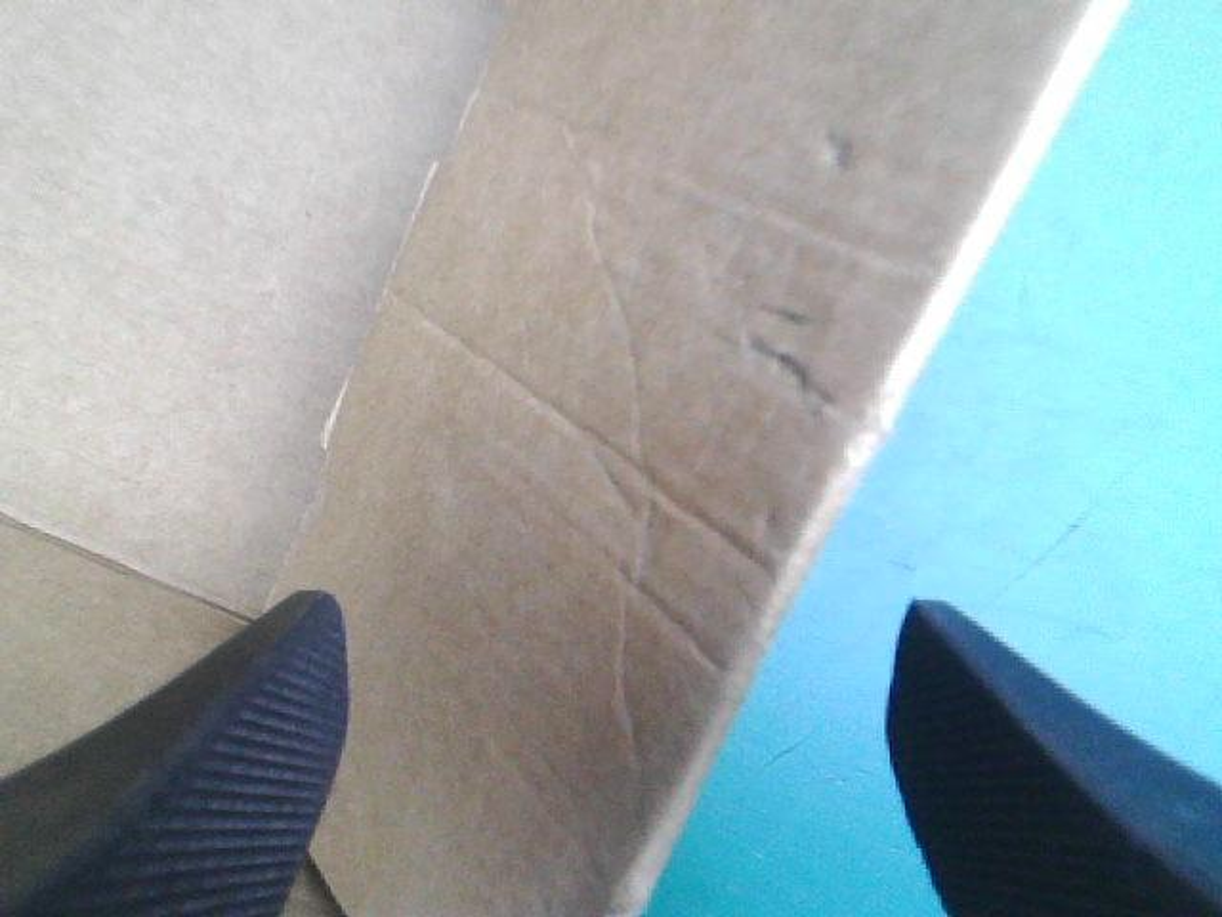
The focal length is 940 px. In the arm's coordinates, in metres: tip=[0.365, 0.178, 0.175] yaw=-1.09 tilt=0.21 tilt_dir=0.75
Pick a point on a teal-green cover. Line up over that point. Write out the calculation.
Teal-green cover: pixel (1089, 344)
Where the gripper would land: (637, 487)
Offset right in the image ≈ 0.098 m
Offset up in the image ≈ 0.035 m
Image right, in the arm's axes = (cos(yaw), sin(yaw)) = (cos(-1.09), sin(-1.09)) = (0.462, -0.887)
Image up, in the arm's axes = (-sin(yaw), cos(yaw)) = (0.887, 0.462)
Move = offset right · image right + offset up · image up = 0.098 · (0.462, -0.887) + 0.035 · (0.887, 0.462) = (0.076, -0.071) m
Target = tip + move = (0.365, 0.178) + (0.076, -0.071) = (0.441, 0.107) m
Length of the move = √(0.076² + (-0.071)²) = 0.104 m
Lined up before the move (within 0.02 m)? 0.104 ≥ 0.02, so no
